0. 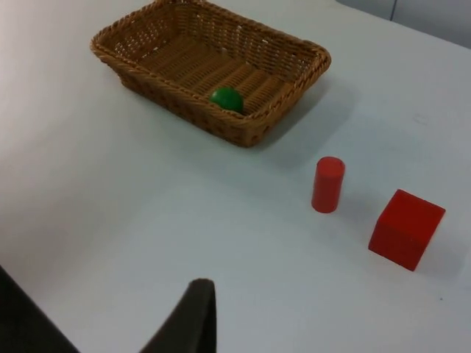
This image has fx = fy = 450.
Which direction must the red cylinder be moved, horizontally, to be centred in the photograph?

left

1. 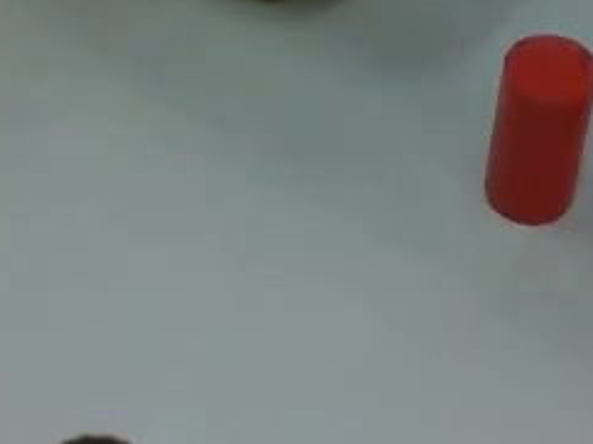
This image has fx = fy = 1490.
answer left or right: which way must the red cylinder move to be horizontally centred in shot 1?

left

